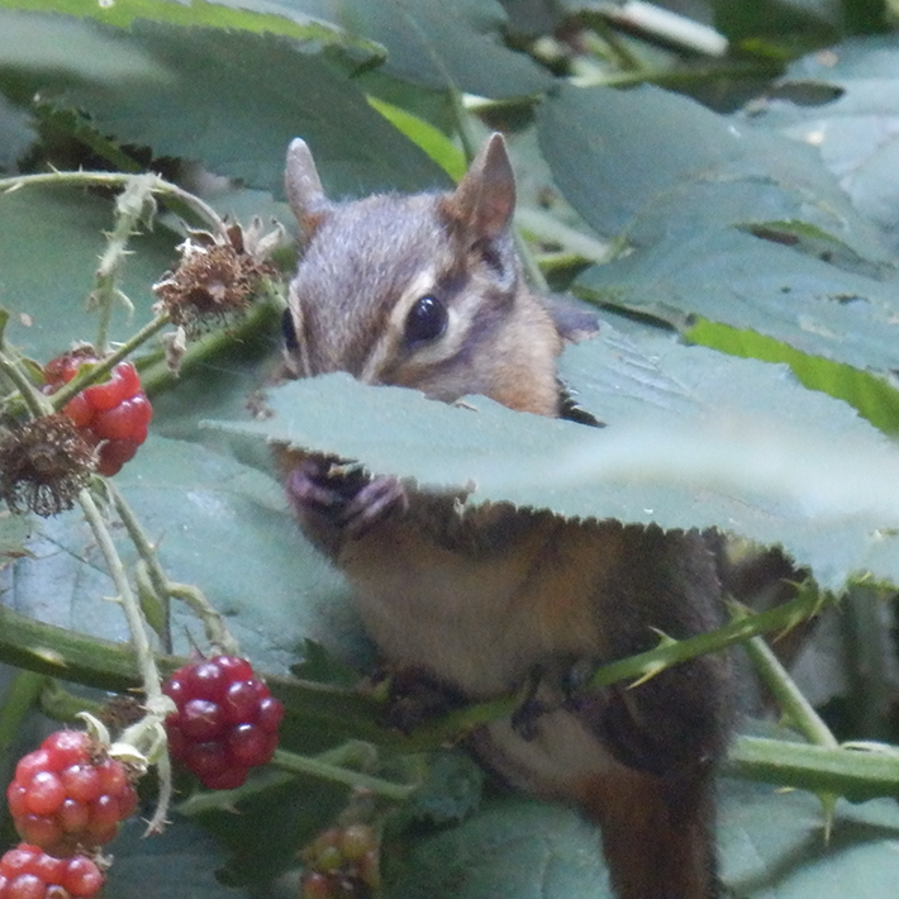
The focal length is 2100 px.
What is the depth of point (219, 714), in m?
0.241
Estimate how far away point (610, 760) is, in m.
0.361
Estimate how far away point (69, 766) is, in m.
0.214
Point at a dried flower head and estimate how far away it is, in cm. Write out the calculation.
Position in the image: (215, 276)
Endpoints: (169, 314), (280, 228)
Size in pixels = √((280 - 169)² + (314 - 228)²) = 140 px
Real size ≈ 1.6 cm
Distance from the camera = focal length · real size / size in pixels = 2100 · 1.6 / 140 = 24.0 cm
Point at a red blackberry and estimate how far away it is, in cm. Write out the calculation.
Position in the image: (222, 721)
Endpoints: (210, 659), (233, 786)
Size in pixels = √((233 - 210)² + (786 - 659)²) = 129 px
Real size ≈ 1.5 cm
Distance from the camera = focal length · real size / size in pixels = 2100 · 1.5 / 129 = 24.4 cm
